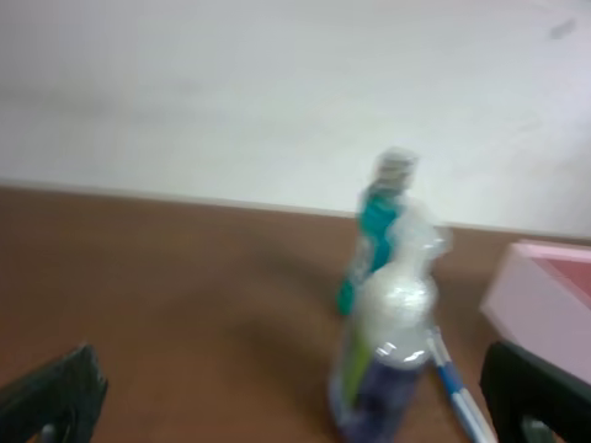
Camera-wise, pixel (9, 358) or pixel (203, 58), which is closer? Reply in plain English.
Comparing pixel (9, 358) and pixel (203, 58), the smaller distance from the camera belongs to pixel (9, 358).
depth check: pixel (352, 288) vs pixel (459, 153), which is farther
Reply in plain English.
Checking pixel (352, 288) against pixel (459, 153), the farther from the camera turns out to be pixel (459, 153).
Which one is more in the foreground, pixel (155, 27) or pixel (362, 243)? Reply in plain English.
Of pixel (155, 27) and pixel (362, 243), the one in front from the camera's view is pixel (362, 243).
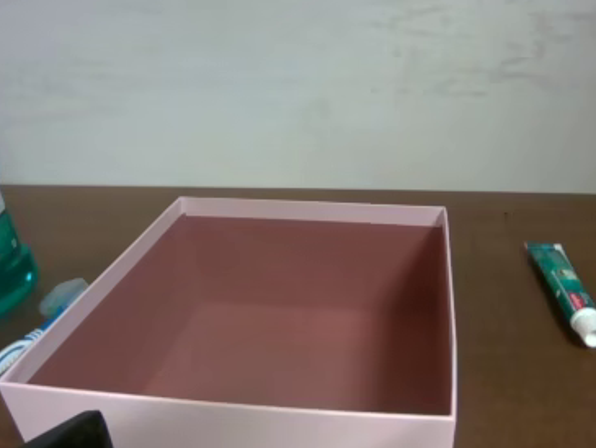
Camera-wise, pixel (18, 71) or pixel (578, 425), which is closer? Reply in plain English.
Comparing pixel (18, 71) and pixel (578, 425), the smaller distance from the camera belongs to pixel (578, 425).
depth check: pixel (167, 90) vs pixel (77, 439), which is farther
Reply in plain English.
Checking pixel (167, 90) against pixel (77, 439), the farther from the camera turns out to be pixel (167, 90).
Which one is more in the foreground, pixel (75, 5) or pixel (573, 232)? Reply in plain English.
Of pixel (75, 5) and pixel (573, 232), the one in front from the camera's view is pixel (573, 232).
